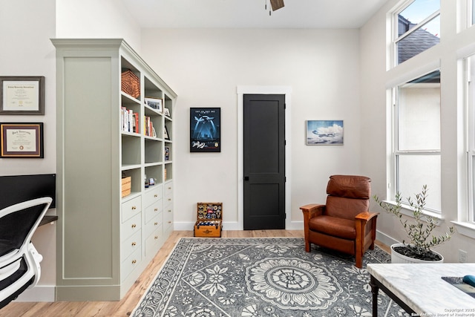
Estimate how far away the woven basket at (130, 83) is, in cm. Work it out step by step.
Opposite edges: (130, 69), (130, 96)
Actual size ~ 28.1 cm
Size in pixels = 96 - 69 = 27 px
Focal length ~ 210 px
Depth = focal length * actual size / size in pixels = 210 * 28.1 / 27 = 218.6 cm
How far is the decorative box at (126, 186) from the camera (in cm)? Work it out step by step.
Opposite edges: (126, 176), (126, 196)
Actual size ~ 19.9 cm
Size in pixels = 196 - 176 = 20 px
Depth = focal length * actual size / size in pixels = 210 * 19.9 / 20 = 208.9 cm
